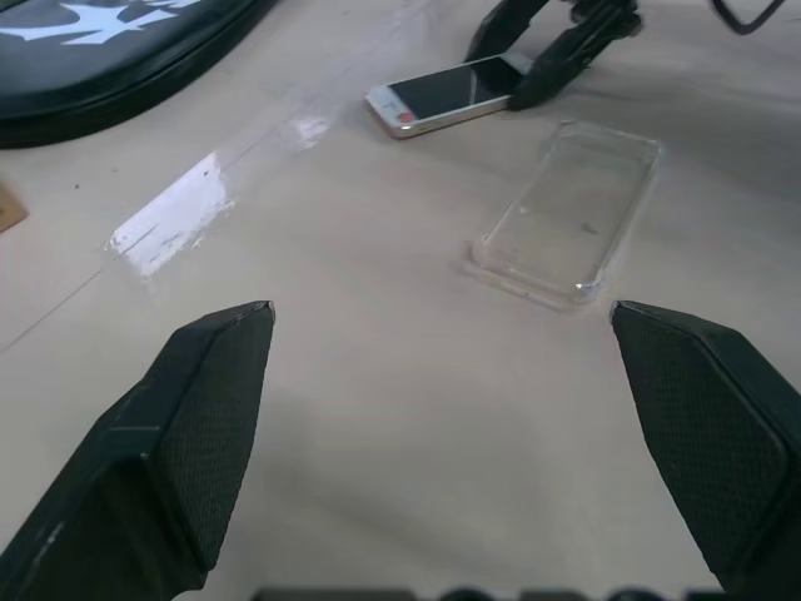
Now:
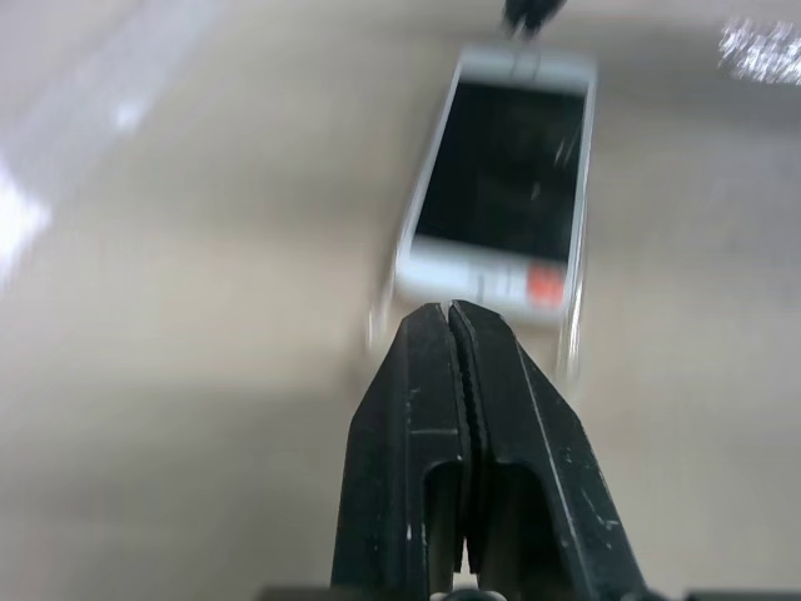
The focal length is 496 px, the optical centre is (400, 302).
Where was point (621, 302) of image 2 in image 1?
[644, 259]
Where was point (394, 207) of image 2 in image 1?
[510, 182]
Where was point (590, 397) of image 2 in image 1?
[600, 304]
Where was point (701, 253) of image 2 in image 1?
[717, 242]
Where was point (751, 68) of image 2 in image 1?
out of view
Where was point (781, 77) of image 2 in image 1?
out of view
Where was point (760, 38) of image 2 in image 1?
out of view
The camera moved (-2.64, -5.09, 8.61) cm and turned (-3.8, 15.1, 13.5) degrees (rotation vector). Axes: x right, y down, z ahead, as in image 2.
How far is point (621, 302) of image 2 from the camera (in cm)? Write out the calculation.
Same point in image 1: (644, 259)
Lens distortion: small
With the camera's turn undone = (644, 259) rotated by (3.8, -15.1, -13.5) degrees = (481, 193)
Disparity in x = 481 - 621 = -140 px
Pixels from centre = 481 - 400 = 81 px
Depth = (focal length * move right - pixels from centre * move ahead) / disparity = (496 * (-2.64) - 81 * 8.61) / (-140) = (-1309.44 - 697.41) / (-140) = -2006.85 / (-140) = 14.3 cm
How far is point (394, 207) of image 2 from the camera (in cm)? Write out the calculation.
Same point in image 1: (510, 182)
Lens distortion: small
With the camera's turn undone = (510, 182) rotated by (3.8, -15.1, -13.5) degrees = (345, 142)
Disparity in y = 142 - 207 = -65 px
Pixels from centre = 142 - 302 = -160 px
Depth = (focal length * move down - pixels from centre * move ahead) / disparity = (496 * (-5.09) - (-160) * 8.61) / (-65) = (-2524.64 - (-1377.6)) / (-65) = -1147.04 / (-65) = 17.6 cm
